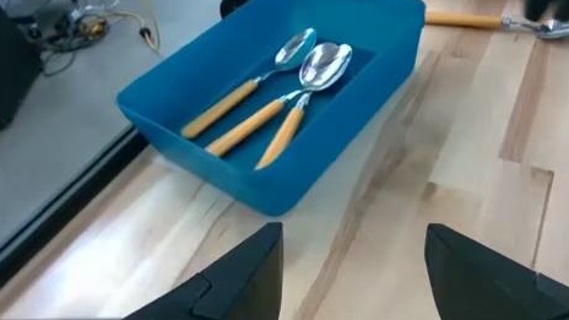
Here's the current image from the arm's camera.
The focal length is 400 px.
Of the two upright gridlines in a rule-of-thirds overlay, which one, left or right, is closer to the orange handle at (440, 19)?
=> right
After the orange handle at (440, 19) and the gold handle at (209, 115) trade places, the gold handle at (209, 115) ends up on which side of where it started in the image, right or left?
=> right
